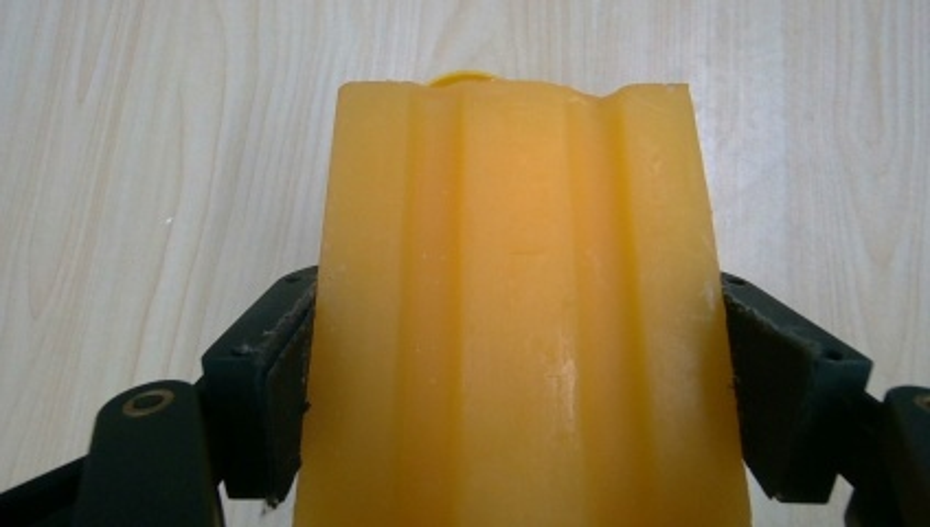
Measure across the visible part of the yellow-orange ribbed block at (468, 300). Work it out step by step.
Actual size ≈ 6.6 cm
Edge pixels: (316, 300), (722, 300)
Apparent size = 722 - 316 = 406 px
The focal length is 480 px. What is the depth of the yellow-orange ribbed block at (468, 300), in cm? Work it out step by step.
Distance from the camera = focal length × actual size / apparent size = 480 × 6.6 / 406 = 7.8 cm
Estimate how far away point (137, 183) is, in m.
0.214
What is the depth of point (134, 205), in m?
0.213
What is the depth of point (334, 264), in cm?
7.9
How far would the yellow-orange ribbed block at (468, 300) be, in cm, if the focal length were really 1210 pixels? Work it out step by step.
Distance from the camera = focal length × actual size / apparent size = 1210 × 6.6 / 406 = 19.7 cm
